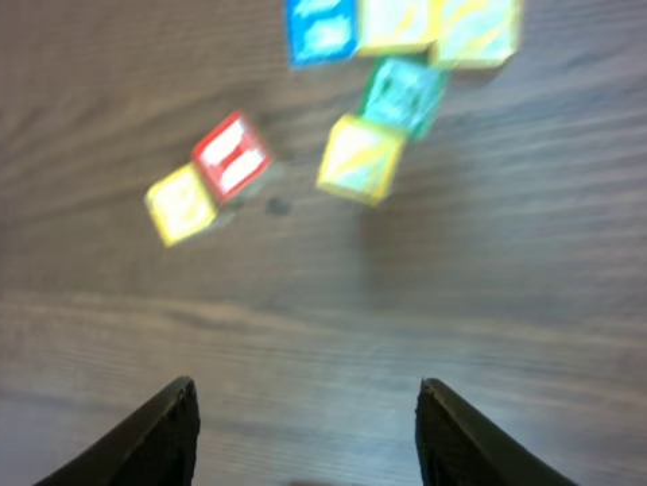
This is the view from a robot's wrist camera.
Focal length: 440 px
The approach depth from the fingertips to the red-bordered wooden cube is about 13.0 centimetres.
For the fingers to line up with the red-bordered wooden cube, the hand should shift 3.5 centimetres left.
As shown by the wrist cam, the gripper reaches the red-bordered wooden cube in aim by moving up.
